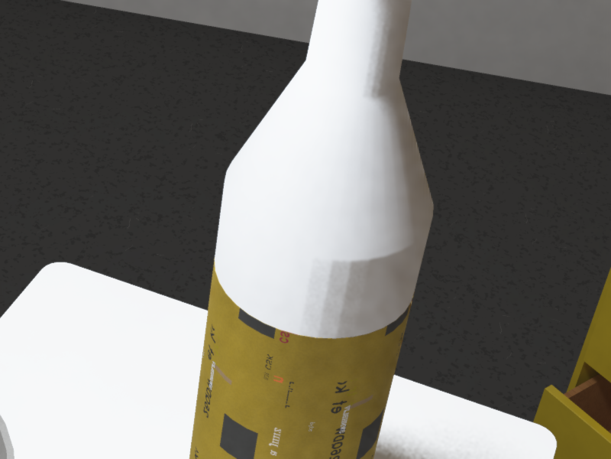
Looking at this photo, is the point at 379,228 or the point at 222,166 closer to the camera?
the point at 379,228

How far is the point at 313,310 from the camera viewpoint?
47.6 centimetres

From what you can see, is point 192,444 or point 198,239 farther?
point 198,239

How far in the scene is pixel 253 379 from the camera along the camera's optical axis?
50.3cm

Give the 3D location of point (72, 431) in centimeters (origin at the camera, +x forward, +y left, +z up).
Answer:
(63.4, 10.8, -9.4)

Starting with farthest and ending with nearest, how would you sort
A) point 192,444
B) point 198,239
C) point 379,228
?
point 198,239 > point 192,444 > point 379,228

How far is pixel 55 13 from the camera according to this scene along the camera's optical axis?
8.915 feet

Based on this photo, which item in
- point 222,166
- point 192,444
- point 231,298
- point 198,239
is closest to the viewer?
point 231,298

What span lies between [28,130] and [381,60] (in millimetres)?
2014

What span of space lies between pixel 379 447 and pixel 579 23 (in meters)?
2.149

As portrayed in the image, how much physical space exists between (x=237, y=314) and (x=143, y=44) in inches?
87.82

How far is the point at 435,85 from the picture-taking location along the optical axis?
2703 mm

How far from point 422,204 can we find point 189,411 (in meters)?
0.222

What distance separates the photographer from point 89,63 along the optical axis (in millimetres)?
2589

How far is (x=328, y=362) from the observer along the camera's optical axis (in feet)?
1.612

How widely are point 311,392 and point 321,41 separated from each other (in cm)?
13.3

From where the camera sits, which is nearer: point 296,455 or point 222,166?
point 296,455

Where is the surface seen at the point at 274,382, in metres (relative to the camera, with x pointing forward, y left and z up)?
(0.499, 0.011, -0.056)

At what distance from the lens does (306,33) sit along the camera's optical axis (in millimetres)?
2752

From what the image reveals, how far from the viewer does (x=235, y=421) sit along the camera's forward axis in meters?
0.520

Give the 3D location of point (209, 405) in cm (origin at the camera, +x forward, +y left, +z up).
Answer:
(53.1, 3.7, -6.8)

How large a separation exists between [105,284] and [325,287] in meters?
0.273

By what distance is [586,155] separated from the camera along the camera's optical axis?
2576mm
